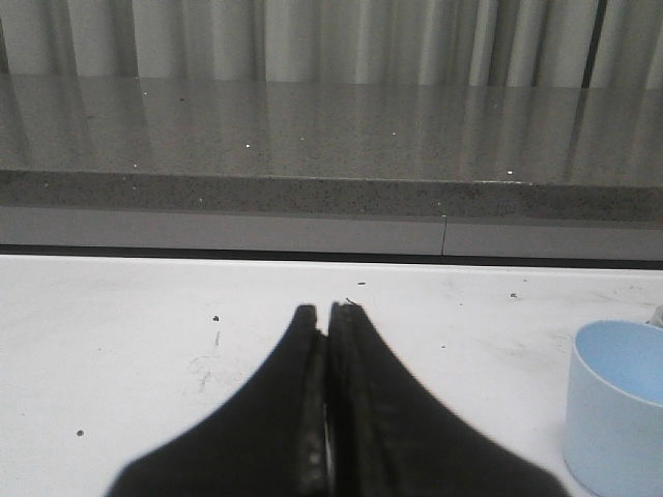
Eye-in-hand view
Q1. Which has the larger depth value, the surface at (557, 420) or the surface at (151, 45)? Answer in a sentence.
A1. As for the surface at (557, 420) and the surface at (151, 45), the farther away is the surface at (151, 45).

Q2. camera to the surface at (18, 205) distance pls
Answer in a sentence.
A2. Measured from the camera, the surface at (18, 205) is 53.2 cm away.

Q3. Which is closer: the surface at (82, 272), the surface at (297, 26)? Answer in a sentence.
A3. Between the surface at (82, 272) and the surface at (297, 26), the one more in the foreground is the surface at (82, 272).

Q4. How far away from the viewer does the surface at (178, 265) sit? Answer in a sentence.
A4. The image puts the surface at (178, 265) at a depth of 53.3 cm.

